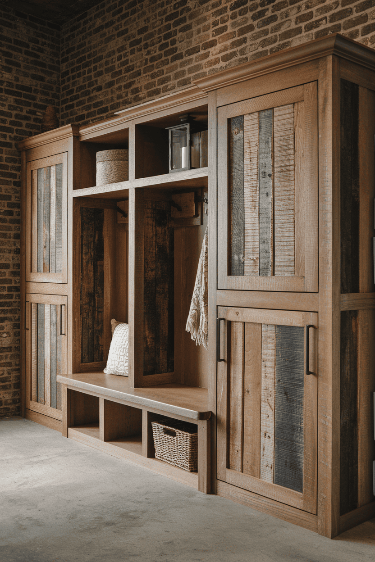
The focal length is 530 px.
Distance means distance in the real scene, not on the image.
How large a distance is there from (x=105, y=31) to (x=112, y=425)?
11.7 ft

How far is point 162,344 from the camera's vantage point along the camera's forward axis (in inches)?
156

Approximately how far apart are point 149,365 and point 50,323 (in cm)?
118

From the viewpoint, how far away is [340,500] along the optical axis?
8.52 feet

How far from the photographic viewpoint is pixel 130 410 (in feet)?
13.4

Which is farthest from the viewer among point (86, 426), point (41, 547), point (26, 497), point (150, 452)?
point (86, 426)

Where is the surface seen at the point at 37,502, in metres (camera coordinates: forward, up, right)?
(2.94, -1.23, -0.84)

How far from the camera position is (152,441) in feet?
11.7

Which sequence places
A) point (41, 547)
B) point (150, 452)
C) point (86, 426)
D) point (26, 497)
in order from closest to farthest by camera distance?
point (41, 547)
point (26, 497)
point (150, 452)
point (86, 426)

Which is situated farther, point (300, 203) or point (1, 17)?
point (1, 17)

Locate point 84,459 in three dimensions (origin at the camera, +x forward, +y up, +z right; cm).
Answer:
(369, -125, -72)

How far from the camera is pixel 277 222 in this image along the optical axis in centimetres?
278

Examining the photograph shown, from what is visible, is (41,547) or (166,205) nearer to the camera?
(41,547)

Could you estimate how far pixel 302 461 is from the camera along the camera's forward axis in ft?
8.68

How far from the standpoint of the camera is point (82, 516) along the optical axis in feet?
9.07

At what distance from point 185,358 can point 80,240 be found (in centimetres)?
132

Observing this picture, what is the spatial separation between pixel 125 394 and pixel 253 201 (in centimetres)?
158

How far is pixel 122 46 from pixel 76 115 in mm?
854

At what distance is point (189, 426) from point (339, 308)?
5.10 ft

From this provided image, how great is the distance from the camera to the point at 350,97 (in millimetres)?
2643

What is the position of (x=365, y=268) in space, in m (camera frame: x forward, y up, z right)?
(2.76, 0.07, 0.93)

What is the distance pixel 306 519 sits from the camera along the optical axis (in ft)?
8.60

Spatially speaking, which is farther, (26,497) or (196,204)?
(196,204)
